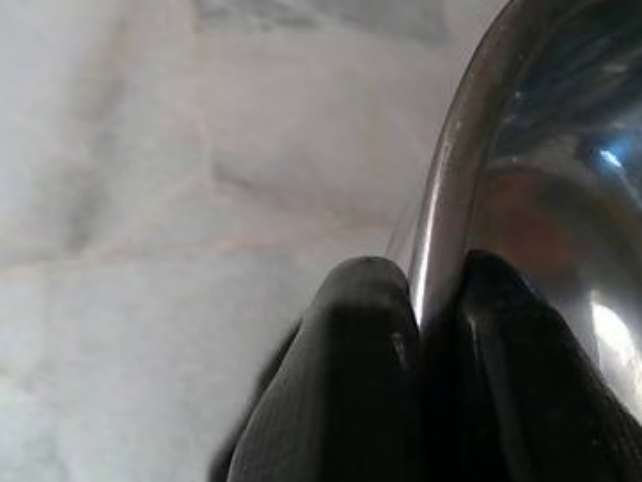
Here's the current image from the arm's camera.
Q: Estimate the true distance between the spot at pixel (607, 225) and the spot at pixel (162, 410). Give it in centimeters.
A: Approximately 53.6 cm.
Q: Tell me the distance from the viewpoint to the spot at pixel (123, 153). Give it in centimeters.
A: Roughly 67.1 cm.
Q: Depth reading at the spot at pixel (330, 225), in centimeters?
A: It's roughly 68.0 cm from the lens.
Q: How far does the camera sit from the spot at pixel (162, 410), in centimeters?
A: It's roughly 64.8 cm from the lens.
